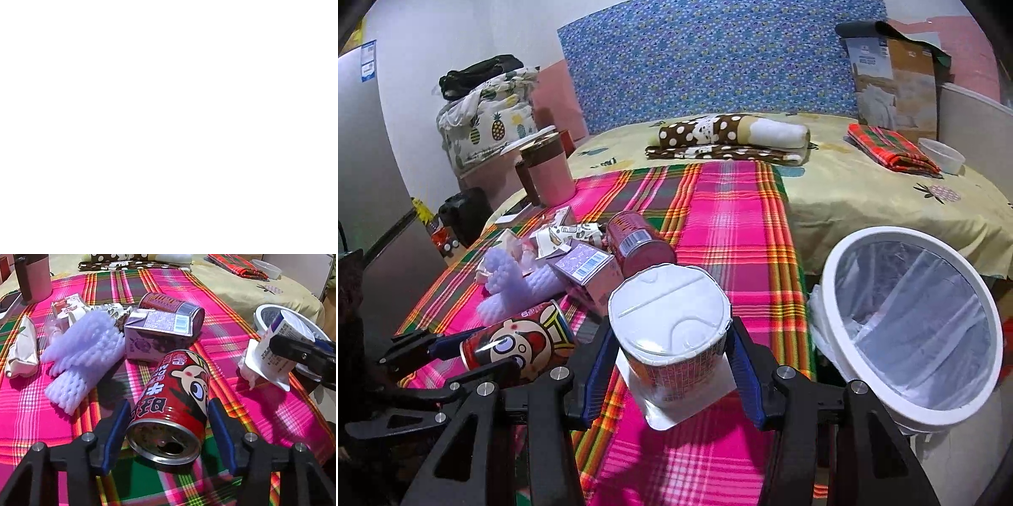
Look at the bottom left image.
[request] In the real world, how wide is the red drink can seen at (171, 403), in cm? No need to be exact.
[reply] 4
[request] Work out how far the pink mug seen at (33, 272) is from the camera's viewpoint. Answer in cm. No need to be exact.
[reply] 25
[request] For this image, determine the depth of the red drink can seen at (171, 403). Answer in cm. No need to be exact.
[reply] 10
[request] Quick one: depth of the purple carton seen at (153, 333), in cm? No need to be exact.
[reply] 18
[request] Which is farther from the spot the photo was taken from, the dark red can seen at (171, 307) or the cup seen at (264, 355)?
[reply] dark red can
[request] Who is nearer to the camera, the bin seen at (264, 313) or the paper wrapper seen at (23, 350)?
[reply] paper wrapper
